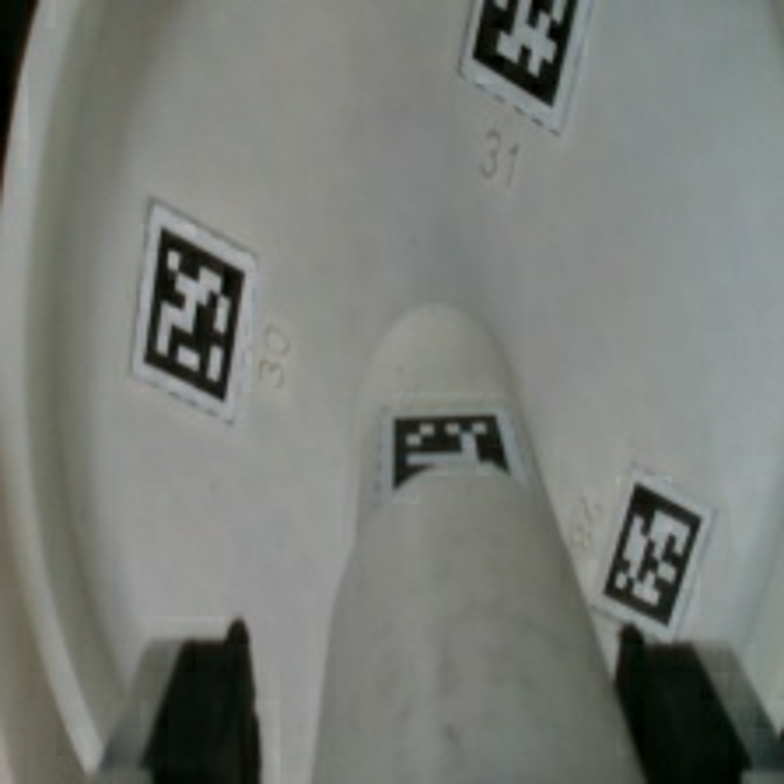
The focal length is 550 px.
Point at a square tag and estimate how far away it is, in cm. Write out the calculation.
Pixel: (194, 323)
Edge pixels: (142, 305), (250, 318)
Apparent span = √((250 − 142)² + (318 − 305)²) = 109 px
Actual span ≈ 2.6 cm
Distance = focal length × actual span / apparent span = 550 × 2.6 / 109 = 13.1 cm
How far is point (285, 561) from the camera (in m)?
0.150
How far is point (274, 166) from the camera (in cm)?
13.0
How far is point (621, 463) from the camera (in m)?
0.147
